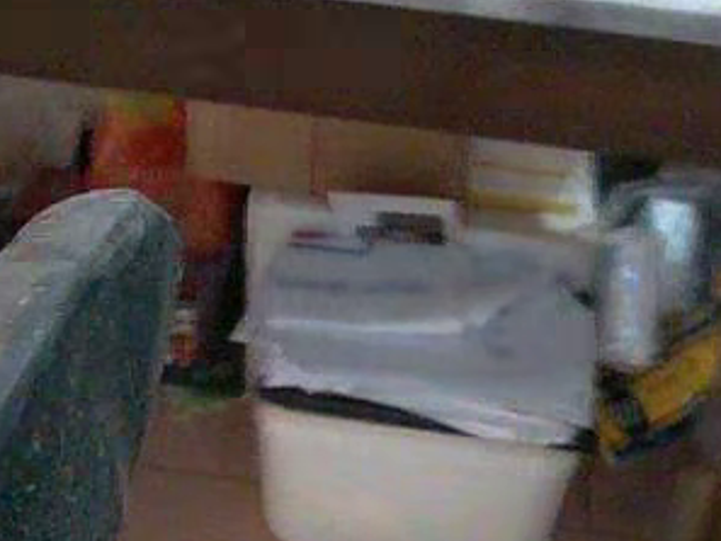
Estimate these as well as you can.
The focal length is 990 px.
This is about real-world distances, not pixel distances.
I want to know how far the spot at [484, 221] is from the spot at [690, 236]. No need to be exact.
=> 231mm.
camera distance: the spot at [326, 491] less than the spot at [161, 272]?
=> No.
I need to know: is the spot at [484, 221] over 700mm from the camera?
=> Yes.
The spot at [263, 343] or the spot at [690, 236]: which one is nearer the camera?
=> The spot at [263, 343].
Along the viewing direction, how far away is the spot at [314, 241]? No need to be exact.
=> 1044mm.
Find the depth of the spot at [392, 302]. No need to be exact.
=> 969mm.
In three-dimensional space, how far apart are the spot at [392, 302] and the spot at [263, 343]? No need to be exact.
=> 134mm.
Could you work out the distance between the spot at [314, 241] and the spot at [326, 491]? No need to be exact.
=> 253mm.
